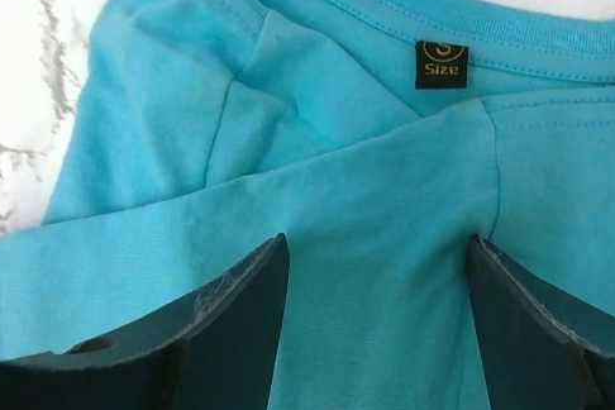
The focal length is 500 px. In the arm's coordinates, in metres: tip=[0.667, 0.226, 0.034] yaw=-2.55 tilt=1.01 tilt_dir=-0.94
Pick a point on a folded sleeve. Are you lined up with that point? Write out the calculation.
Folded sleeve: at (361, 196)
Going straight down, the gripper lands at: (376, 252)
Gap right in the picture: about -0.005 m
Gap up in the picture: about 0.016 m
Picture right, in the arm's axes = (cos(yaw), sin(yaw)) = (cos(-2.55), sin(-2.55)) = (-0.830, -0.558)
Picture up, in the arm's axes = (-sin(yaw), cos(yaw)) = (0.558, -0.830)
Move = gap right * picture right + gap up * picture up = -0.005 * (-0.830, -0.558) + 0.016 * (0.558, -0.830) = (0.013, -0.010) m
New position = tip + move = (0.667, 0.226) + (0.013, -0.010) = (0.680, 0.216) m
Length of the move = sqrt(0.013^2 + (-0.010)^2) = 0.016 m
Lined up (within 0.02 m)? 0.016 < 0.02, so yes
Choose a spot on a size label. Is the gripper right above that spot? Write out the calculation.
Size label: at (442, 65)
Going straight down, the gripper lands at: (376, 252)
Gap right in the picture: about 0.022 m
Gap up in the picture: about 0.059 m
Picture right, in the arm's axes = (cos(yaw), sin(yaw)) = (cos(-2.55), sin(-2.55)) = (-0.830, -0.558)
Picture up, in the arm's axes = (-sin(yaw), cos(yaw)) = (0.558, -0.830)
Move = gap right * picture right + gap up * picture up = 0.022 * (-0.830, -0.558) + 0.059 * (0.558, -0.830) = (0.015, -0.061) m
New position = tip + move = (0.667, 0.226) + (0.015, -0.061) = (0.682, 0.165) m
Length of the move = sqrt(0.015^2 + (-0.061)^2) = 0.063 m
Lined up (within 0.02 m)? 0.063 >= 0.02, so no
